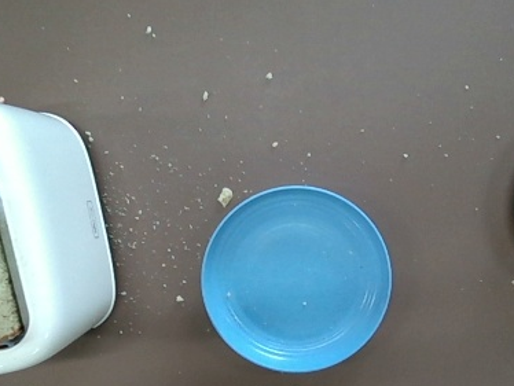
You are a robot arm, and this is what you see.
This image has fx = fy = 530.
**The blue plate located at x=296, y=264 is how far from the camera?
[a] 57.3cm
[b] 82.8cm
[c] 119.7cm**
a

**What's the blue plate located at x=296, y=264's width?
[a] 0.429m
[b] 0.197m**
b

